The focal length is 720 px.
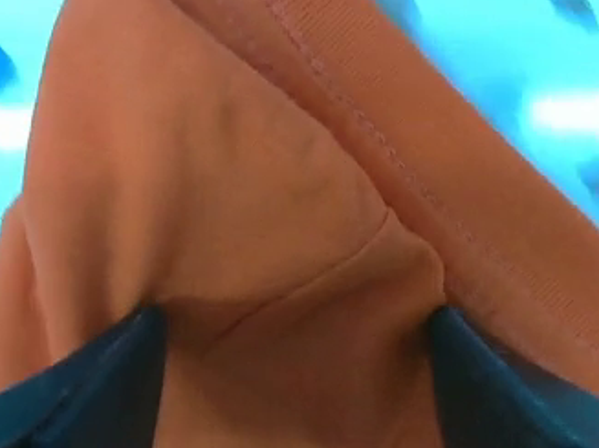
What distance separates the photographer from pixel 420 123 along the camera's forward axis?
139 mm

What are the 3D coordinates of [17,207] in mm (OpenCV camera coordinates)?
(-62, -4, 159)

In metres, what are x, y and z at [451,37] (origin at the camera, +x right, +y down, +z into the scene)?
(0.030, -0.037, 0.143)

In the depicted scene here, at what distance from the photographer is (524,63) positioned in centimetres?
14.1

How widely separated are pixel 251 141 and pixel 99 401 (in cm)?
5.9

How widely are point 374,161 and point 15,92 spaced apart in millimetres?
83

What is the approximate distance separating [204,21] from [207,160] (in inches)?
1.08

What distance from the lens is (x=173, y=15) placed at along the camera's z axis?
5.37 inches

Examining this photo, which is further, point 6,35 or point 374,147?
point 6,35

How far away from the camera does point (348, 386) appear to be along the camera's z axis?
14.4 centimetres

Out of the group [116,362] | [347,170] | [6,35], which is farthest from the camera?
[6,35]

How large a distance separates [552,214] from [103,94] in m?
0.090

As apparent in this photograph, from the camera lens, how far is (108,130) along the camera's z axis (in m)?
0.139

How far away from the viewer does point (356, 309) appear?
0.141 m

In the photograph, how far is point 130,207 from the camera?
14.0 cm

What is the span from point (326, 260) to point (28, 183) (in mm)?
62

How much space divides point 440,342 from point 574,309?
29 mm

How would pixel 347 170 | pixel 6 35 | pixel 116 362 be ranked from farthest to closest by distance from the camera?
pixel 6 35 → pixel 347 170 → pixel 116 362

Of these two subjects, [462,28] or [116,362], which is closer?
[116,362]

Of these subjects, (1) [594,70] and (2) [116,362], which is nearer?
(2) [116,362]

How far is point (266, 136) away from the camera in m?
0.137

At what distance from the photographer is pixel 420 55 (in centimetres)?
14.1

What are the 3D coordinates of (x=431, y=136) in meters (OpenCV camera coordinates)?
(0.025, -0.017, 0.139)
